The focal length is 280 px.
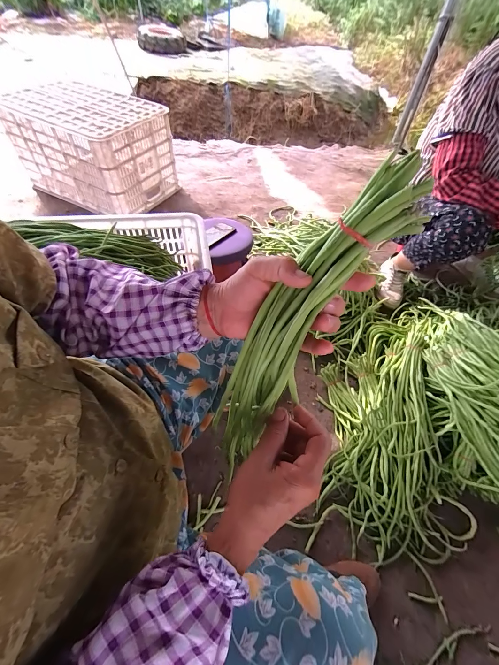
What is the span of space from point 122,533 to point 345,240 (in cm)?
32.4

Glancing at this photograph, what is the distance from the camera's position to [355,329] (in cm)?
96.0

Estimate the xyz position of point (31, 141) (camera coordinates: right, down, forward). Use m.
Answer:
(-0.839, -0.730, 1.111)

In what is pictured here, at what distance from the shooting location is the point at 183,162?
1568 mm

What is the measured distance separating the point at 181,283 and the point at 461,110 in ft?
3.120

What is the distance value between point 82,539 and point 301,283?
27.4cm

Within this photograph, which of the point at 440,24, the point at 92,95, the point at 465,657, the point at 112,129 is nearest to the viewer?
the point at 465,657

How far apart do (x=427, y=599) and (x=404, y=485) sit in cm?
22.7

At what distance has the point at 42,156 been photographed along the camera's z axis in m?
1.148

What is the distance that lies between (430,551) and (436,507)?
0.099 meters

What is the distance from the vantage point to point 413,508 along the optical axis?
654 millimetres

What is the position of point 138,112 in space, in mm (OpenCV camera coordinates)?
(-425, -843, 1113)

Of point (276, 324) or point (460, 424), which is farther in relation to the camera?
point (460, 424)

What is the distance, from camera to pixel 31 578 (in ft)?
0.567

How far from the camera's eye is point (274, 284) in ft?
0.870

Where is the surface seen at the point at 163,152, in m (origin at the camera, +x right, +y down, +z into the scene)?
(-0.372, -0.775, 1.242)

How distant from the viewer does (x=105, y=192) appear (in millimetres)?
1139

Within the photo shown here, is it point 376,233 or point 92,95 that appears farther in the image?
point 92,95

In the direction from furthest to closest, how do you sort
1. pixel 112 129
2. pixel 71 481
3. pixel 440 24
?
1. pixel 440 24
2. pixel 112 129
3. pixel 71 481

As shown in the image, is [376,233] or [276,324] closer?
[376,233]

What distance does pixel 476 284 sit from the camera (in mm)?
1119

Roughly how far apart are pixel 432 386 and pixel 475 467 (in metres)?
0.211

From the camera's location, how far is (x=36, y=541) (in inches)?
7.03
